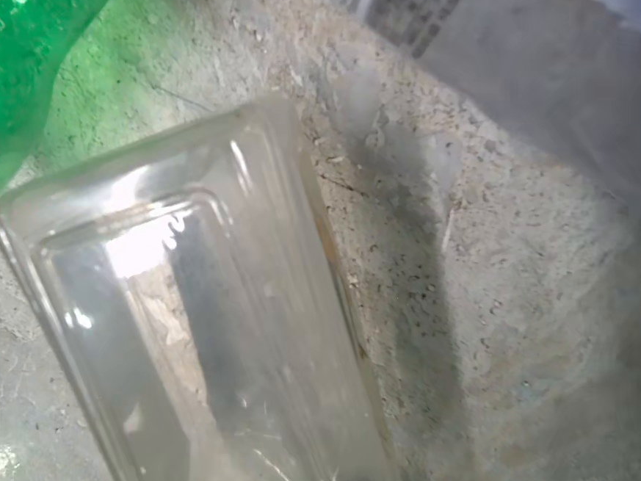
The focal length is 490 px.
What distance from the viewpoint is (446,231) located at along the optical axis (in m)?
0.142

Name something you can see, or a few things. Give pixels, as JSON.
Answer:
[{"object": "clear square-sided bottle", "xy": [205, 369]}]

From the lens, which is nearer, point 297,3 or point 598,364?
point 297,3

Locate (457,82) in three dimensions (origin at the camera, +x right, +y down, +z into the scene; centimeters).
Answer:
(3.4, -3.7, 13.4)

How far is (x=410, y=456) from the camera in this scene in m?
0.157

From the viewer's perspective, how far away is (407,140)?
0.137m

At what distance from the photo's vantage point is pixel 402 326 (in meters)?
0.148

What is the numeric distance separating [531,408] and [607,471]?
0.029 m

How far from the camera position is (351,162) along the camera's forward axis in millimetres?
138

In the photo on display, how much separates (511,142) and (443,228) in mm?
26

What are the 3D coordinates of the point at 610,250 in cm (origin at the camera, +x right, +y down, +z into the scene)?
(7.5, 0.3, 14.4)

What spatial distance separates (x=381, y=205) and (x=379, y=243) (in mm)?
10

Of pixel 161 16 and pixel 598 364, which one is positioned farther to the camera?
pixel 598 364

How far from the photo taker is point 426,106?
0.135 metres

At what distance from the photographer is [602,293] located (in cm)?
14.7

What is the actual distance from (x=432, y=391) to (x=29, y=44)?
134 millimetres

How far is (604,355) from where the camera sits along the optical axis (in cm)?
15.0
